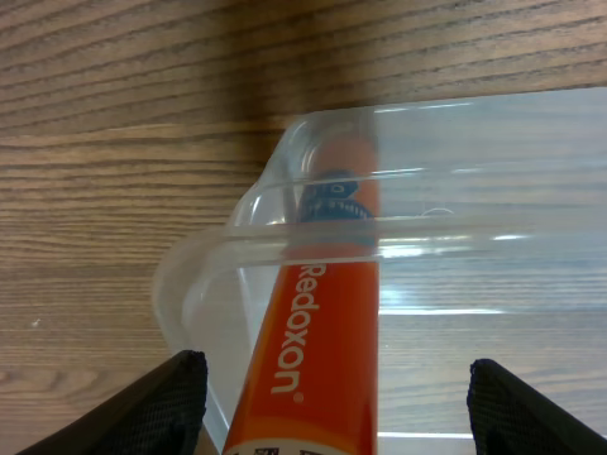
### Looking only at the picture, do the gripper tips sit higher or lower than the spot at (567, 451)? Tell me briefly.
In the picture, the gripper tips appear higher than the spot at (567, 451).

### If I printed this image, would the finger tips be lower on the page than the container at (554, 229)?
Yes.

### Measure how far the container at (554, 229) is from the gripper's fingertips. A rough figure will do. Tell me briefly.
My estimate: 14 cm.

